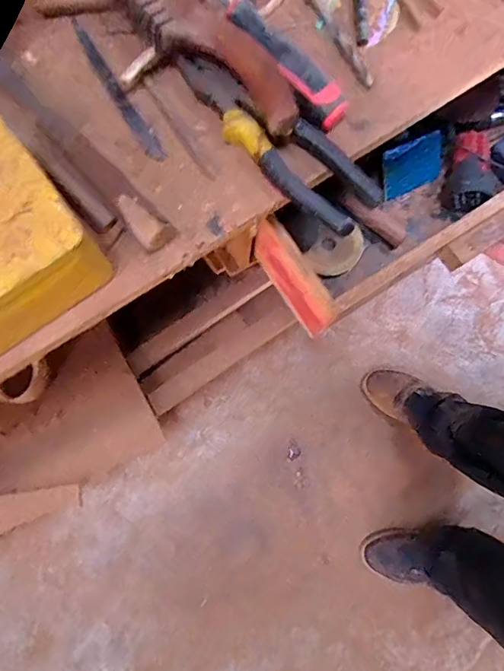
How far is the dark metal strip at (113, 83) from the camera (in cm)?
36.4
